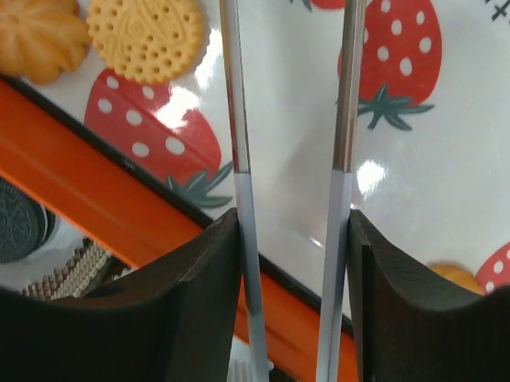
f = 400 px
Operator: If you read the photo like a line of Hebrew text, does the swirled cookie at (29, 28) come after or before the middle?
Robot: after
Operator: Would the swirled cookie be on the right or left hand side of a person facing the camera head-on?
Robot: right
